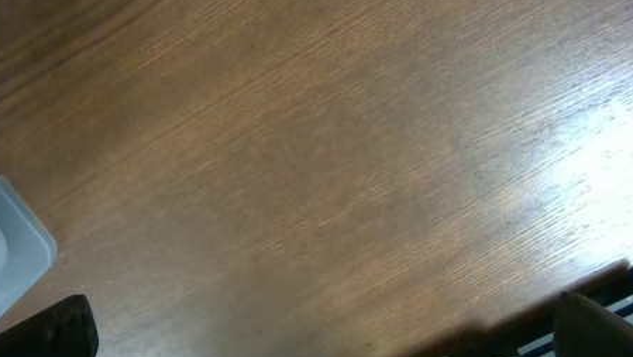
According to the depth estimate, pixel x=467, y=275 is 13 inches from the camera.
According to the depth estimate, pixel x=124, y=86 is 12 inches from the camera.
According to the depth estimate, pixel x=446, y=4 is 11 inches from the camera.
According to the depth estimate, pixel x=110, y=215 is 13 inches from the camera.
